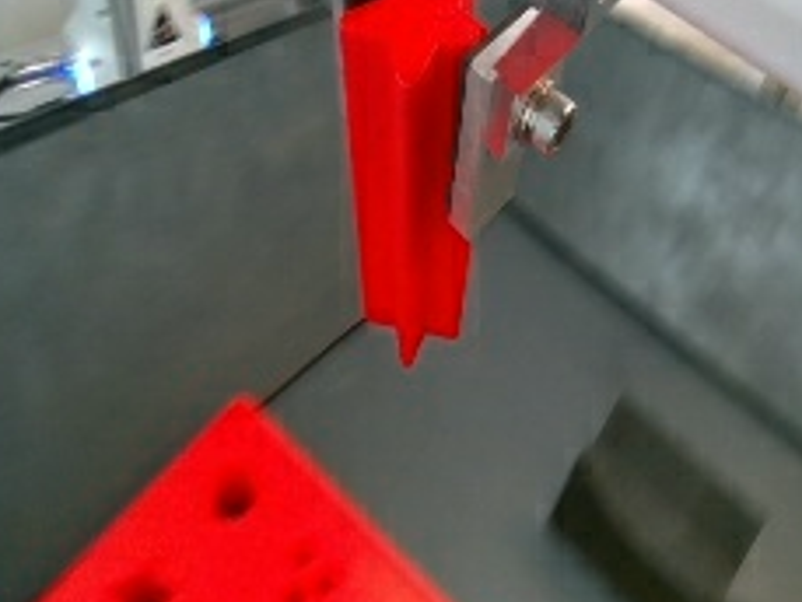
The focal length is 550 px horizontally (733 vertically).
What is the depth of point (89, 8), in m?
0.554
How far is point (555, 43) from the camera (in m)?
0.104
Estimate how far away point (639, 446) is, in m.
0.452
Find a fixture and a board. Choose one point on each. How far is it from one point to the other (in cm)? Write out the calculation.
Fixture: pixel (670, 523), depth ≈ 43.1 cm
Board: pixel (246, 582), depth ≈ 33.0 cm
Gap in the image plane ≈ 31.0 cm
Depth gap = 43.1 − 33.0 = 10.1 cm
Straight-line distance = √(gap in the image plane² + depth gap²) = √(31.0² + 10.1²) = 32.6 cm
